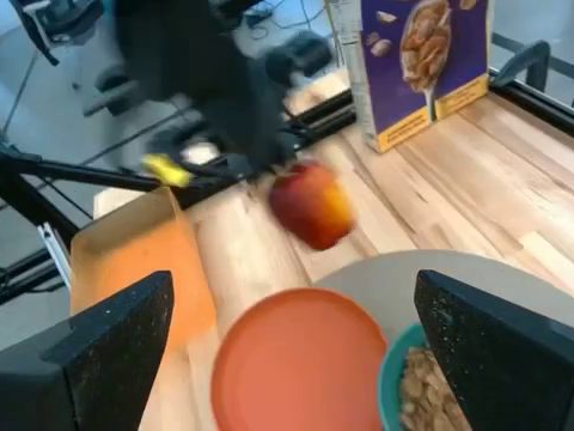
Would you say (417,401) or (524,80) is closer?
(417,401)

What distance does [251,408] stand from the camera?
410 millimetres

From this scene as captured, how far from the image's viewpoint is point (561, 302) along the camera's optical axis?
403 millimetres

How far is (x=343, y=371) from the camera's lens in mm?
407

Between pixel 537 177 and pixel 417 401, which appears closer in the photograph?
pixel 417 401

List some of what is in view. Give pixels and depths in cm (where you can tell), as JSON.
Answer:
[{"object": "apple", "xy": [310, 205], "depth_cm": 33.8}, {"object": "cutting board", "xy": [141, 269]}]

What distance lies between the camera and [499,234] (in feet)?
1.548

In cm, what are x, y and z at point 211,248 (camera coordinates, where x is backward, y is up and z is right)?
(-60.3, -5.2, -12.0)

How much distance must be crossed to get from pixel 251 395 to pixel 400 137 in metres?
0.426

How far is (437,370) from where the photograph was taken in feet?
1.132

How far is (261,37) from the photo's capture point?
3050mm

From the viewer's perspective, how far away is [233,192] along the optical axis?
0.672 m

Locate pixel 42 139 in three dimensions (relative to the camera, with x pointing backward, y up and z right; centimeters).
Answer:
(-305.8, 62.3, -200.8)

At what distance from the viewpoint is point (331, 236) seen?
1.140 ft

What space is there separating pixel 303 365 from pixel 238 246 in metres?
0.220

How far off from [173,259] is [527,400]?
1.920 ft

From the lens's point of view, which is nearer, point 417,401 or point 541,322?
point 541,322

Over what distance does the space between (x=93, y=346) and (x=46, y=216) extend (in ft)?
2.100
